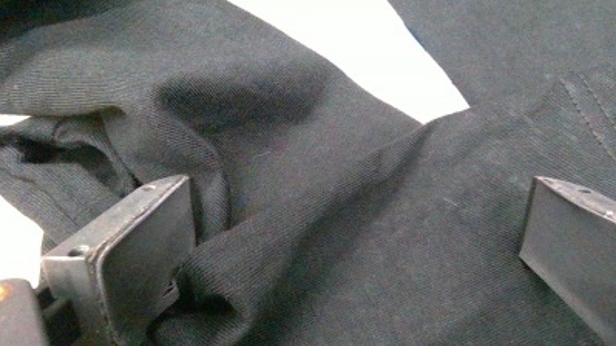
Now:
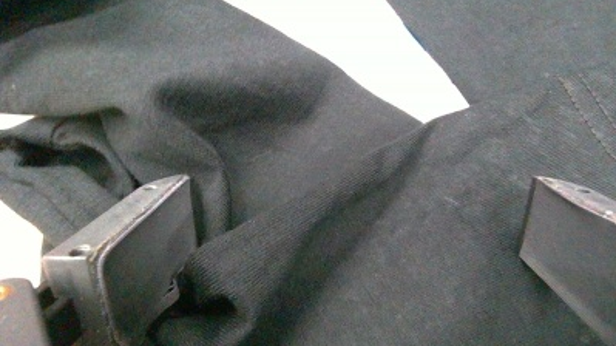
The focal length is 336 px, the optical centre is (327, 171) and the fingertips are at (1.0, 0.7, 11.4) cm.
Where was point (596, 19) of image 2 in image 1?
[599, 20]
